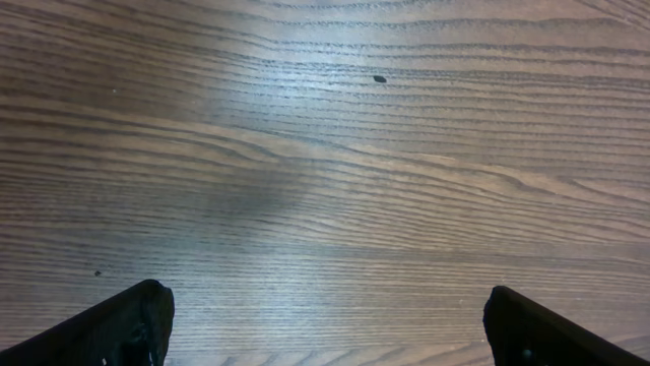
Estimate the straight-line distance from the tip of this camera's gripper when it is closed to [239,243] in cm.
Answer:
13.0

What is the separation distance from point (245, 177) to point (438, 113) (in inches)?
5.29

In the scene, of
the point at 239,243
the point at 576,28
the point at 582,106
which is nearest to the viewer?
the point at 239,243

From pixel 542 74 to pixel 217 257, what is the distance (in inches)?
10.27

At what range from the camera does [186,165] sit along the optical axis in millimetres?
189

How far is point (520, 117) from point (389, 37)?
0.121m

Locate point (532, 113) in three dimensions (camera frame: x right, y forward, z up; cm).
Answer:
(15.4, 24.5, 5.3)

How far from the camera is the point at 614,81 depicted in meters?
0.257

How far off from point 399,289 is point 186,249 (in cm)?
16.1

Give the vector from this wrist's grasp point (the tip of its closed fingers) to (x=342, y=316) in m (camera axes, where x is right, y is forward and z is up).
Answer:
(0.013, 0.158, -0.068)

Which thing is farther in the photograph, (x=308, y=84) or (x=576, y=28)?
(x=576, y=28)

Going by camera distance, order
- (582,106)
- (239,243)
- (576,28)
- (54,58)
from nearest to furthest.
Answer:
(54,58) → (239,243) → (576,28) → (582,106)

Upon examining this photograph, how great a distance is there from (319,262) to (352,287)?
0.036m

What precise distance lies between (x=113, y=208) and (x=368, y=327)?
201 millimetres

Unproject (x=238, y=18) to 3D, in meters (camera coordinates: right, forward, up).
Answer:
(-0.047, 0.174, 0.088)

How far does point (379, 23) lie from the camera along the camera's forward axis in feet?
0.639

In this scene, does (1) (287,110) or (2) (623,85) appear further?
(2) (623,85)

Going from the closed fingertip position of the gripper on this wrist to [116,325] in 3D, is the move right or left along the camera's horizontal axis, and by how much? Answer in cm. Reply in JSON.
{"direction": "left", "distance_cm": 4.7}

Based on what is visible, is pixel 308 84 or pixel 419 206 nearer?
pixel 308 84

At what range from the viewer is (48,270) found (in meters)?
0.186

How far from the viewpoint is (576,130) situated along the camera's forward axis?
26.2cm

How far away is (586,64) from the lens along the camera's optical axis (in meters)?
0.245

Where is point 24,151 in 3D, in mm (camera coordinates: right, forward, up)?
(-154, 166, 16)

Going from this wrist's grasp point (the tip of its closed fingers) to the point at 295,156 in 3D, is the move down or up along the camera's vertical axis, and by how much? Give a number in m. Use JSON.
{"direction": "up", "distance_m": 0.051}

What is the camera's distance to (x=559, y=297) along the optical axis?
12.56 inches

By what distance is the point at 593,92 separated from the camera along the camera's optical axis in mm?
254

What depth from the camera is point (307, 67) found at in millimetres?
191
